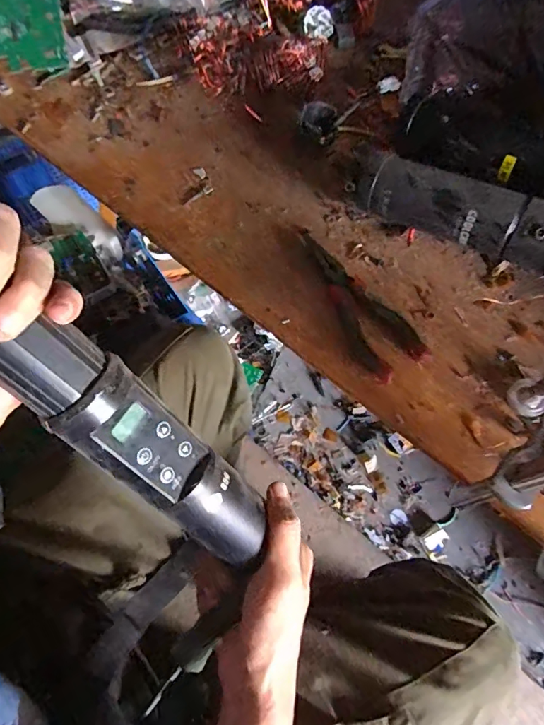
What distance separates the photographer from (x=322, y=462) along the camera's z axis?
3.491 feet

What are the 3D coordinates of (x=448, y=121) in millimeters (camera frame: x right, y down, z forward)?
(160, -218, 408)

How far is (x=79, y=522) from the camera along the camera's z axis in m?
0.451

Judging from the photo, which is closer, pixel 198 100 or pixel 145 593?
pixel 145 593

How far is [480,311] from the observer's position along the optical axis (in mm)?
388

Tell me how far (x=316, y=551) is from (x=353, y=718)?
57.6 centimetres

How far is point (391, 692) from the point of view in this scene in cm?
40.7

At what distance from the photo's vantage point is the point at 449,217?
370 millimetres

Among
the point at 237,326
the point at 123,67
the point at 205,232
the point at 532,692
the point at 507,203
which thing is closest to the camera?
the point at 507,203

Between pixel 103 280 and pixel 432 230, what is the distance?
512 mm

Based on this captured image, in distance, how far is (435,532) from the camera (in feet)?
3.240

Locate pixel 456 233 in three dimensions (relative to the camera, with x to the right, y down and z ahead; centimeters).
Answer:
(15.2, -10.7, 37.4)

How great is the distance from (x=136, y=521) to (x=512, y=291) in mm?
426

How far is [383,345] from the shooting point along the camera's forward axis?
1.228 feet

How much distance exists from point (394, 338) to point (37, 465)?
14.58 inches

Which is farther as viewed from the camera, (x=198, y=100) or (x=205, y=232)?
(x=198, y=100)

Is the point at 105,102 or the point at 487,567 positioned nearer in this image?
the point at 105,102

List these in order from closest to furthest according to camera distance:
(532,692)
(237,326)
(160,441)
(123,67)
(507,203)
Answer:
(160,441), (507,203), (123,67), (532,692), (237,326)

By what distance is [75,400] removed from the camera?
0.219 metres

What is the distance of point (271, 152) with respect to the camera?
18.21 inches

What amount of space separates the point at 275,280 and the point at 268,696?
0.309 metres

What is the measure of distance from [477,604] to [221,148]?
543mm

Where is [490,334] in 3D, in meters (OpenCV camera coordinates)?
(0.183, -0.023, 0.379)
